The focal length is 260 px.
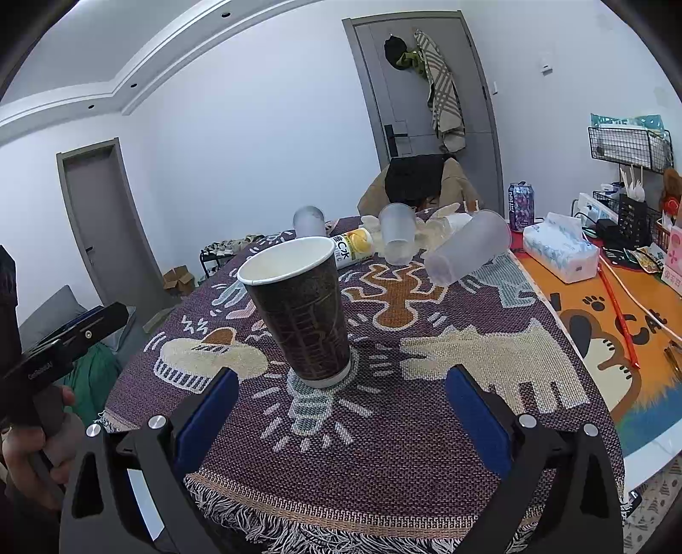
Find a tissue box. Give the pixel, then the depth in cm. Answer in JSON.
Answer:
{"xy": [561, 246], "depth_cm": 30.1}

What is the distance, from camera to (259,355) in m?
0.325

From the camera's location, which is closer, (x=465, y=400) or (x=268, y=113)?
(x=465, y=400)

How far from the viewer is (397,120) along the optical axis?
1499mm

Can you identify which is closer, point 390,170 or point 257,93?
point 390,170

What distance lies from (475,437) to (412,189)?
110.8 cm

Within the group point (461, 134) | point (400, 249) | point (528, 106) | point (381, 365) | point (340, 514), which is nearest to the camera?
point (340, 514)

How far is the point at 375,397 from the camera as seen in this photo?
23.3 cm

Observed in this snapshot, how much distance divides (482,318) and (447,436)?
0.541 feet

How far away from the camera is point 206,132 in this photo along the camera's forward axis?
5.635ft

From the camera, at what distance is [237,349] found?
1.130 ft

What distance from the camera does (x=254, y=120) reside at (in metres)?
1.641

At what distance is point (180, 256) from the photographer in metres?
2.415

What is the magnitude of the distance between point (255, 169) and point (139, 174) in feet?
4.957

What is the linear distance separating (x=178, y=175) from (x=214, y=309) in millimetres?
2261

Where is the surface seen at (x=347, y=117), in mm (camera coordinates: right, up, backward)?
(42, 1229, -1551)

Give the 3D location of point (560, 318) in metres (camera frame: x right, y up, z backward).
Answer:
(0.285, -0.034, -0.250)

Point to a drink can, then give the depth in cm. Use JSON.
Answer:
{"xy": [521, 204], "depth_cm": 45.8}

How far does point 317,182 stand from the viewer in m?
1.841
